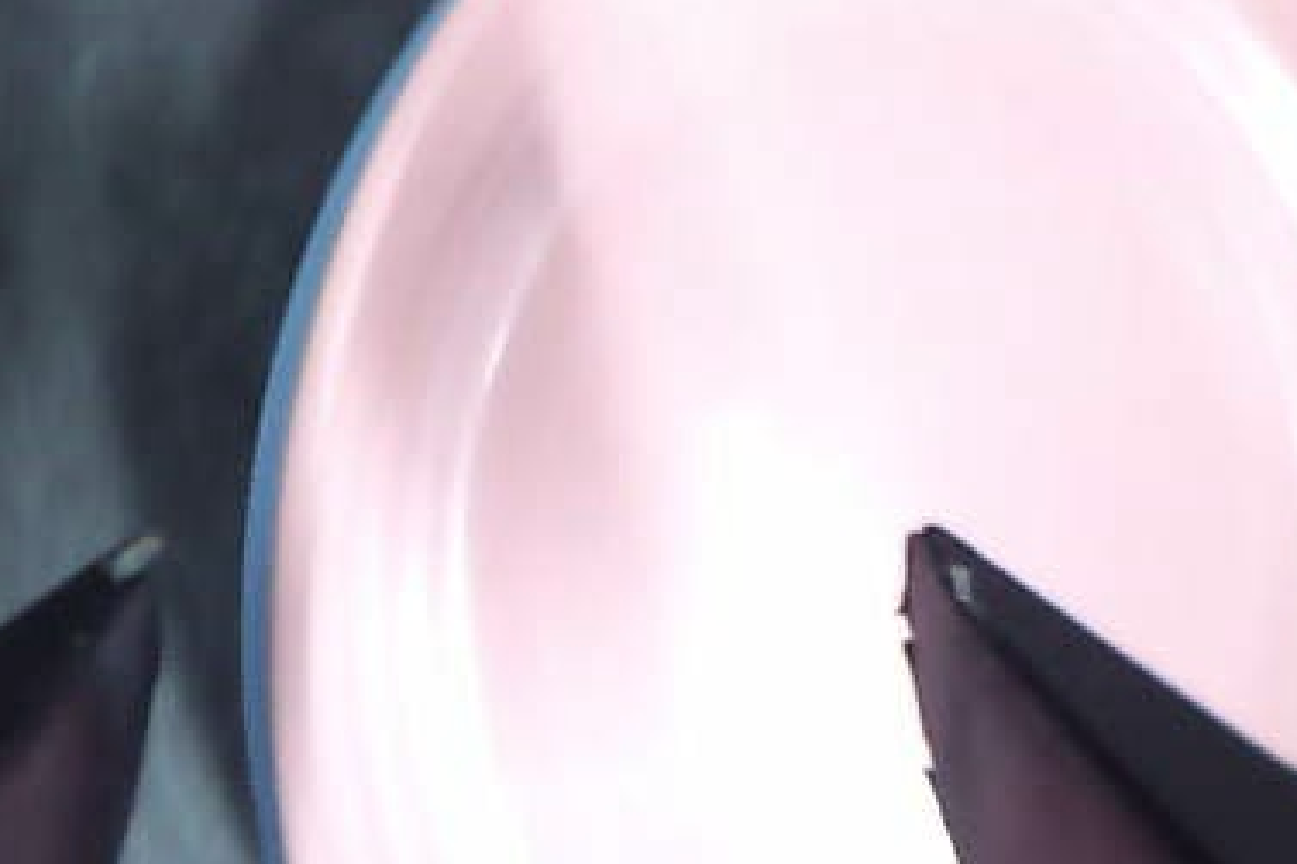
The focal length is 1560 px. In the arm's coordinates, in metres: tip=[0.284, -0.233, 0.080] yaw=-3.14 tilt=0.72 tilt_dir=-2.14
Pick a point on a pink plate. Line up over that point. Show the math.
Pink plate: pixel (934, 135)
Going straight down, the gripper lands at: (371, 582)
Gap right in the picture ≈ 0.080 m
Gap up in the picture ≈ 0.058 m
Picture right, in the arm's axes = (cos(yaw), sin(yaw)) = (cos(-3.14), sin(-3.14)) = (-1.000, -0.002)
Picture up, in the arm's axes = (-sin(yaw), cos(yaw)) = (0.002, -1.000)
Move = gap right × picture right + gap up × picture up = 0.080 × (-1.000, -0.002) + 0.058 × (0.002, -1.000) = (-0.080, -0.058) m
Target = tip + move = (0.284, -0.233) + (-0.080, -0.058) = (0.204, -0.291) m
Length of the move = √((-0.080)² + (-0.058)²) = 0.099 m
Already lined up (within 0.02 m)? 0.099 ≥ 0.02, so no
